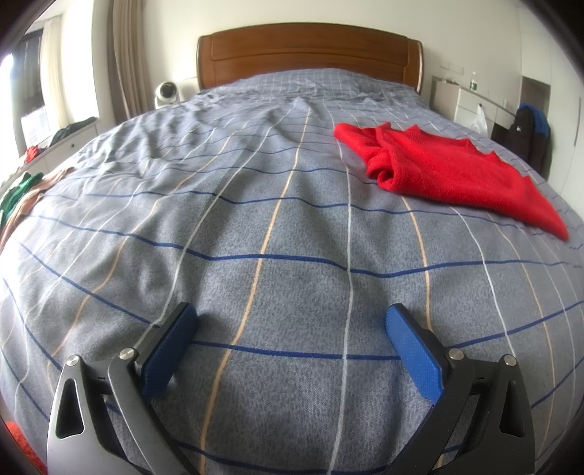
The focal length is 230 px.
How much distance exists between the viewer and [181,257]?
0.11 m

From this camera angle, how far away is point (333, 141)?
0.26 metres

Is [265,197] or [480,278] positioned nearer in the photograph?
[480,278]

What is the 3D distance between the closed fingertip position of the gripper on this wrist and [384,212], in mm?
85

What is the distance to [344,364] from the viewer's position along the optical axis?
0.234ft

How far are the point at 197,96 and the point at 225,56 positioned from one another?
2.002 ft

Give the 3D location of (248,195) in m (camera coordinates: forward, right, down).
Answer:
(0.155, -0.029, -0.032)

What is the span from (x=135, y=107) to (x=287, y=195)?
7.402ft

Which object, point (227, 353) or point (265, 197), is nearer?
point (227, 353)

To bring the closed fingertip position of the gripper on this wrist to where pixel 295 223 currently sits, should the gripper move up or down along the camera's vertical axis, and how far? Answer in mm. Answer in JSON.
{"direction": "up", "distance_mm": 45}

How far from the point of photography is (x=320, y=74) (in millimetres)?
1056

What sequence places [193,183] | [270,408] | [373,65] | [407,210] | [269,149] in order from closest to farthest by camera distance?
[270,408] < [407,210] < [193,183] < [269,149] < [373,65]

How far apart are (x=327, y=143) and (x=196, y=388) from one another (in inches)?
10.81

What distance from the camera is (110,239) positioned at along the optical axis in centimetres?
12.0

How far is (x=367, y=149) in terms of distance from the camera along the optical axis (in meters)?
0.20

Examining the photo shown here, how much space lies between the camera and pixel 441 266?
0.10 meters

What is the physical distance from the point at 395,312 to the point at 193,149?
11.11 inches

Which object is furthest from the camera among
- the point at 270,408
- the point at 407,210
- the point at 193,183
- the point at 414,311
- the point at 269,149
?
the point at 269,149

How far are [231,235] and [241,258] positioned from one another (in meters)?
0.02

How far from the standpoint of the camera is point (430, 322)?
0.266 ft

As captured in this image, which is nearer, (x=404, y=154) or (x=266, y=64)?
(x=404, y=154)

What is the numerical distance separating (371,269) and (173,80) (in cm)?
228.7

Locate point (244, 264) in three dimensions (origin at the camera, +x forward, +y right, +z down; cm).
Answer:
(10.7, -2.1, 1.1)

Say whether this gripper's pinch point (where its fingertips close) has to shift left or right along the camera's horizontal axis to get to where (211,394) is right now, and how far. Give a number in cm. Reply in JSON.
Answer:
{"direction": "left", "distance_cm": 2.7}

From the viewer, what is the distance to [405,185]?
0.502 ft

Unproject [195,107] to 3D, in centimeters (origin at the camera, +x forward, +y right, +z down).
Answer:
(62.5, -31.9, -45.6)

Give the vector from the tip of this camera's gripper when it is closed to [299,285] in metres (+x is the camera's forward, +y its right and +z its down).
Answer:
(-0.033, 0.005, -0.015)
